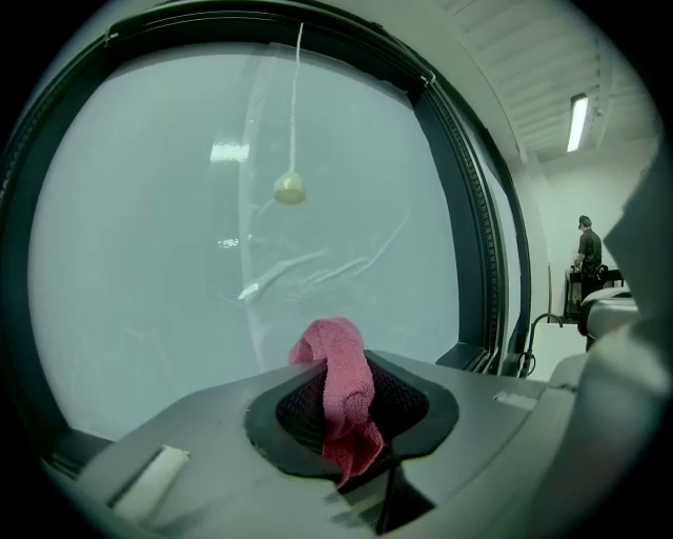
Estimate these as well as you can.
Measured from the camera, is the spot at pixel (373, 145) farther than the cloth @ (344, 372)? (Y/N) Y
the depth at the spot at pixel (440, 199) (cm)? 27.6cm
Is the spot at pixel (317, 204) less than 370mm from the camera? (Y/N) Y
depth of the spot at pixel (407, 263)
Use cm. 21.9cm
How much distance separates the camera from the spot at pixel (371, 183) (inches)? 7.6in
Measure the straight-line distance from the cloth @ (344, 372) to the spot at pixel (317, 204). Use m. 0.152m
